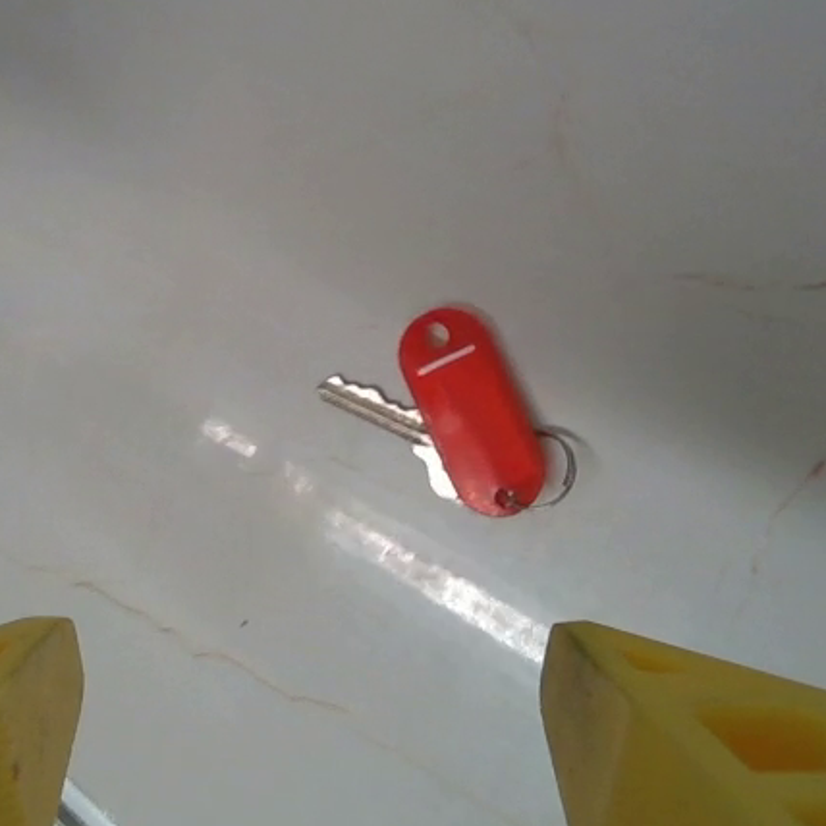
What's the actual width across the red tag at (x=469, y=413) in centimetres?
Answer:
About 2.1cm, judging by the image.
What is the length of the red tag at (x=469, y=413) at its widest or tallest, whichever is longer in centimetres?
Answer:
Maybe 4.9cm.
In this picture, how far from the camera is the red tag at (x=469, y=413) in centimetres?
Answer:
Around 16.8cm.
